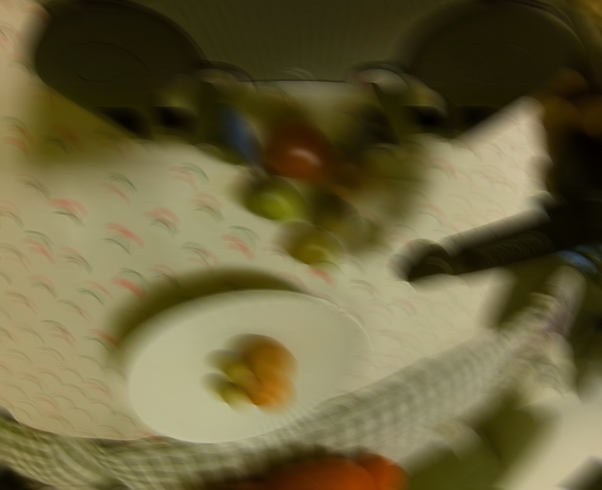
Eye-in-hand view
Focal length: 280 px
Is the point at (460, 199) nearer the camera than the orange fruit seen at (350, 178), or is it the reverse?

the orange fruit seen at (350, 178)

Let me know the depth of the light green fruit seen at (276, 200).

17.0 cm

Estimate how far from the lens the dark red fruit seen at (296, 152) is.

15.6 cm

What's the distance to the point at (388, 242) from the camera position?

25.0 cm

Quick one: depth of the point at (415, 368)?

38.4 cm

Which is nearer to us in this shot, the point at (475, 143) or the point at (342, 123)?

the point at (342, 123)

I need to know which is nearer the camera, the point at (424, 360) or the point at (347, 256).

the point at (347, 256)

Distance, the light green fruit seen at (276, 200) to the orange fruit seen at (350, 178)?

5.0 cm

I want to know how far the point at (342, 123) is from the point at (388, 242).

11.8 cm

